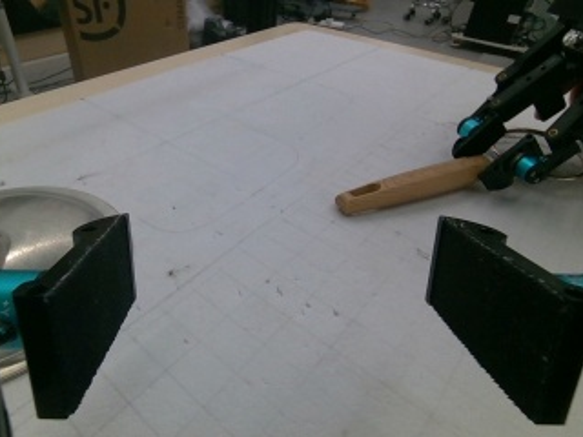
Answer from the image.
- What's the handle's width? Answer in cm. A rough figure will do.
- ~2 cm
- How far from the camera would you say the handle is? Answer in cm. A rough figure will do.
- ~27 cm
